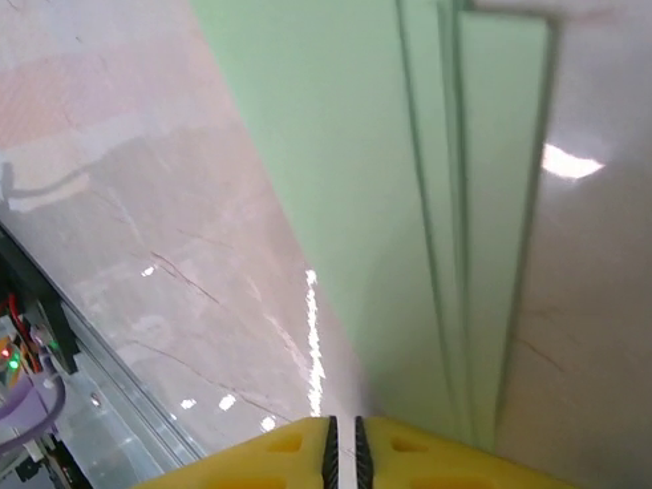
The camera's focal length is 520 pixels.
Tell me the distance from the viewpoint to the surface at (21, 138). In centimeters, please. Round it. Approximately 20 cm.
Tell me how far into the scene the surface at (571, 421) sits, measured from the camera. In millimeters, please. 60 mm or so.
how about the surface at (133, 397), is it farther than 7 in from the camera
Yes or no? yes
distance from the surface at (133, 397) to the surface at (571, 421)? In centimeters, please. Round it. Around 24 cm, point to point.
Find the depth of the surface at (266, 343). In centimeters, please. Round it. It's 11 cm away.
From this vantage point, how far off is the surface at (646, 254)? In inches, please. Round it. I'd say 2 in.
